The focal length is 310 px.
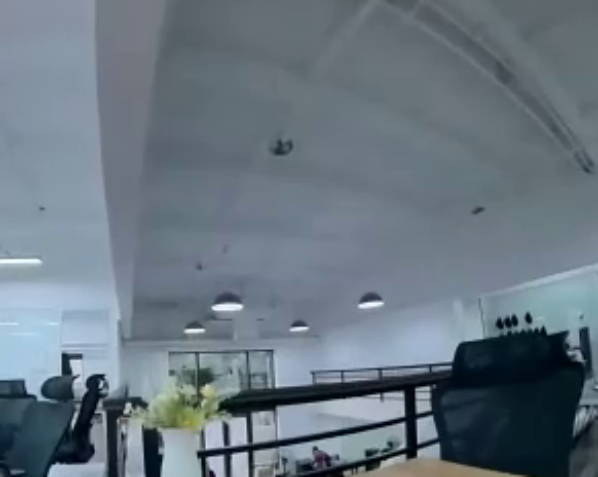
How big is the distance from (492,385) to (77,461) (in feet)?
9.58

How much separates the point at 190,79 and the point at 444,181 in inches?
152.66

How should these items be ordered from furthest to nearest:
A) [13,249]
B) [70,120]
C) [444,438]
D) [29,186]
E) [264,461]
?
[264,461]
[13,249]
[29,186]
[70,120]
[444,438]

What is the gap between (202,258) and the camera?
5929 millimetres

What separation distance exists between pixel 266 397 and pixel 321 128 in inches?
120.99

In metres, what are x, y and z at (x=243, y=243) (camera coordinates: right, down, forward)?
(-1.015, 0.076, 5.808)

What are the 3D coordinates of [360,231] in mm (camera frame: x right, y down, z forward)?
(1147, -148, 6059)

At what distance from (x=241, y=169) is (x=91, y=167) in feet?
6.05

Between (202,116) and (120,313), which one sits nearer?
(202,116)

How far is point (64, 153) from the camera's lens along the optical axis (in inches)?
115.31

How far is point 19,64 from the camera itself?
6.220 feet

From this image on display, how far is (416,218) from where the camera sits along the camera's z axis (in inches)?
233.13

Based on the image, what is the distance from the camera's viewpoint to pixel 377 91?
3194 mm

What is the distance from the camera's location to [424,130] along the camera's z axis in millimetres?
3808

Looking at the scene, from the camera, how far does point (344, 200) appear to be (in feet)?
16.56

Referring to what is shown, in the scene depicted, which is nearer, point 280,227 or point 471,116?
point 471,116

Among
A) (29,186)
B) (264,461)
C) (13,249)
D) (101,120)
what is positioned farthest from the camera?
(264,461)

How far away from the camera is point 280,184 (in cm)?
440.3

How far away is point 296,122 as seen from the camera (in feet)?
11.26

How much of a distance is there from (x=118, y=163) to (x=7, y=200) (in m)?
3.52

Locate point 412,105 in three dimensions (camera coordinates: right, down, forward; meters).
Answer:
(1.219, -1.424, 3.432)

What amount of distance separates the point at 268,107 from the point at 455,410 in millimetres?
3009

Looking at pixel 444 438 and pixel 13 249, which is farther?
pixel 13 249
